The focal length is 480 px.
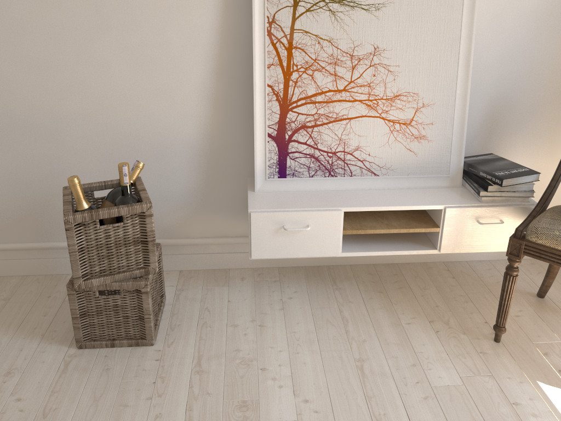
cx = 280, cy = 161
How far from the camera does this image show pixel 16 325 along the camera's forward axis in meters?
1.84

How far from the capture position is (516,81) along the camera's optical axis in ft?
6.67

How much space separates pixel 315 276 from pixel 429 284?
496 millimetres

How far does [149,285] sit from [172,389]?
34 cm

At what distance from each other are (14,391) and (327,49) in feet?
5.17

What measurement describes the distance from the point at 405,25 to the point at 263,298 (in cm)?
123

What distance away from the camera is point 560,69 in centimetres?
203

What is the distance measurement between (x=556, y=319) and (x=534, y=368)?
338 mm

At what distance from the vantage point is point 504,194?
1.85 m

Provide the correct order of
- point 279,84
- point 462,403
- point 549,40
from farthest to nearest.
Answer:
point 549,40 > point 279,84 > point 462,403

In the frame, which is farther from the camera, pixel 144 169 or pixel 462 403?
pixel 144 169

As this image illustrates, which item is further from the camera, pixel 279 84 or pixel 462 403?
pixel 279 84

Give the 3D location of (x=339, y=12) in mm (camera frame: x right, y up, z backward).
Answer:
(221, 558, -1811)

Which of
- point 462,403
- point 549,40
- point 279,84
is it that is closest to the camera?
point 462,403

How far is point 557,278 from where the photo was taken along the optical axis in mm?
2165

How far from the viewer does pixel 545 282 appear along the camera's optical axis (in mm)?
1968

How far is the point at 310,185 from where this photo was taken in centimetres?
196

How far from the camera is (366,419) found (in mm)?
1449

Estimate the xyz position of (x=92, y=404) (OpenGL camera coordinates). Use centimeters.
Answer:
(-58, -75, -149)

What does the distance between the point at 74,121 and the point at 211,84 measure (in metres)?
0.58

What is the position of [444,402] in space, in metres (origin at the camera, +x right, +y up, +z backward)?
(0.51, -0.75, -1.51)

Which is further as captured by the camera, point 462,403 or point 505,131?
point 505,131

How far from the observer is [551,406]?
150 centimetres
